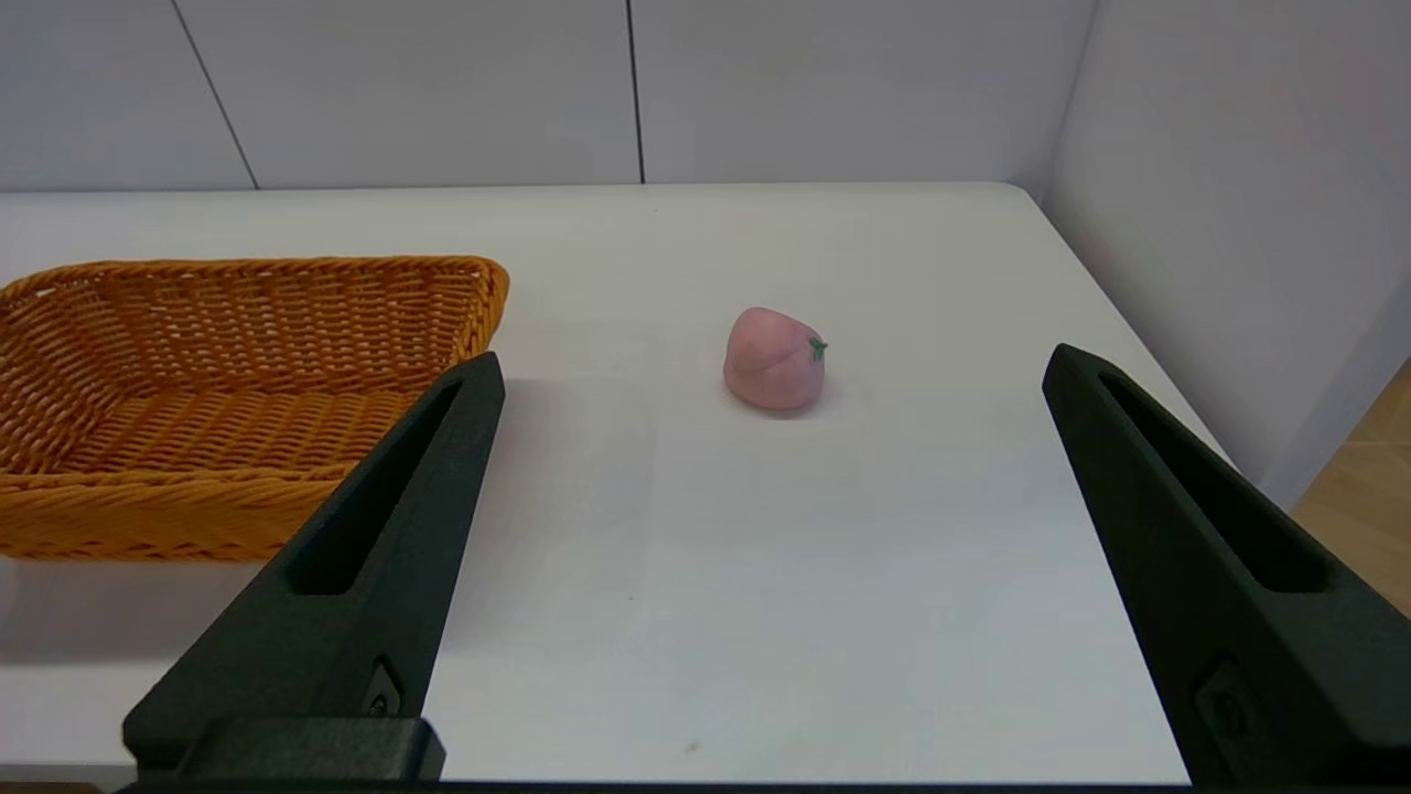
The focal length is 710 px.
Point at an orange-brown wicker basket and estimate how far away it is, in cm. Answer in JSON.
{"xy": [230, 386], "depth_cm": 42.0}
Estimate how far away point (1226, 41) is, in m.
0.411
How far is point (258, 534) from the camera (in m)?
0.300
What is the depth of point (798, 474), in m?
0.359
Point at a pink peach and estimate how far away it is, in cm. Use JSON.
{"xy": [776, 361], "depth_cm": 37.5}
